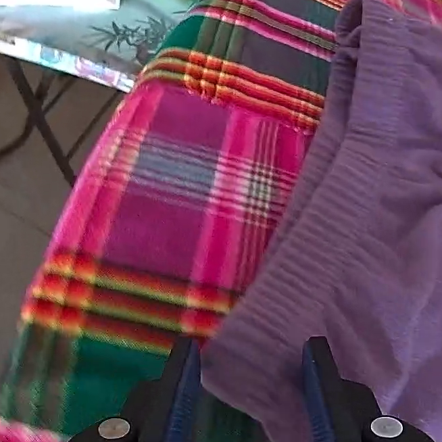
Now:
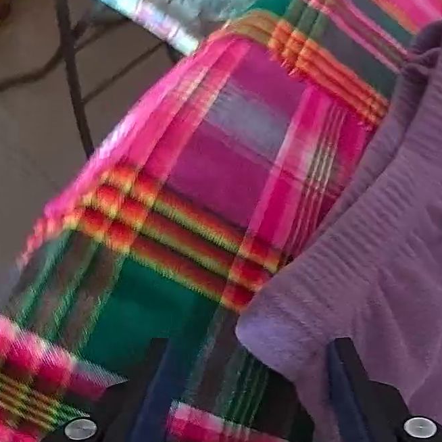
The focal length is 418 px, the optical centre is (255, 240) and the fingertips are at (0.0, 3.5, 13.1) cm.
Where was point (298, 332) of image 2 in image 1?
[253, 373]
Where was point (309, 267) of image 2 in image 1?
[256, 303]
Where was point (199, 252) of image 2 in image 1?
[147, 314]
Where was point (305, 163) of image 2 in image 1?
[242, 191]
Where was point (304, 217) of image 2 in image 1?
[249, 248]
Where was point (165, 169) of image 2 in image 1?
[99, 242]
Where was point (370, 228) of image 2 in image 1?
[316, 244]
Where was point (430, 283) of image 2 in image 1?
[390, 286]
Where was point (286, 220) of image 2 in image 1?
[230, 257]
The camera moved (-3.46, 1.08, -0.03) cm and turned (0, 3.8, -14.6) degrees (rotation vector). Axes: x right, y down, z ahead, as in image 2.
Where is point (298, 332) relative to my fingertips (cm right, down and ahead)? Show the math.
In image 1: (253, 373)
Lens distortion: small
With the camera's turn undone = (253, 373) rotated by (0, -3.8, 14.6) degrees = (192, 365)
Parallax in x = 192 - 298 = -106 px
Pixels from centre = 192 - 255 = -63 px
Depth = (focal length × move right - pixels from centre × move ahead) / parallax = (418 × (-3.46) - (-63) × (-0.03)) / (-106) = (-1446.28 - 1.89) / (-106) = -1448.17 / (-106) = 13.7 cm
Right of the camera = (x - centre x) × depth / focal length = (298 - 255) × 13.7 / 418 = 1.4 cm
Down from the camera = (y - centre y) × depth / focal length = (332 - 240) × 13.7 / 418 = 3.0 cm
Offset = (right, down, depth) - fingertips = (1.4, 3.0, 13.7) - (0.0, 3.5, 13.1) = (1.4, -0.5, 0.6) cm
Between the fingers? maybe
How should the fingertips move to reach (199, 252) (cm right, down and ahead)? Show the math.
In image 1: (147, 314)
Lens distortion: small
With the camera's turn undone = (147, 314) rotated by (0, -3.8, 14.6) degrees = (102, 282)
Parallax in x = 102 - 199 = -97 px
Pixels from centre = 102 - 255 = -153 px
Depth = (focal length × move right - pixels from centre × move ahead) / parallax = (418 × (-3.46) - (-153) × (-0.03)) / (-97) = (-1446.28 - 4.59) / (-97) = -1450.87 / (-97) = 15.0 cm
Right of the camera = (x - centre x) × depth / focal length = (199 - 255) × 15.0 / 418 = -2.0 cm
Down from the camera = (y - centre y) × depth / focal length = (252 - 240) × 15.0 / 418 = 0.4 cm
Offset = (right, down, depth) - fingertips = (-2.0, 0.4, 15.0) - (0.0, 3.5, 13.1) = (-2.0, -3.1, 1.9) cm
Between the fingers? no
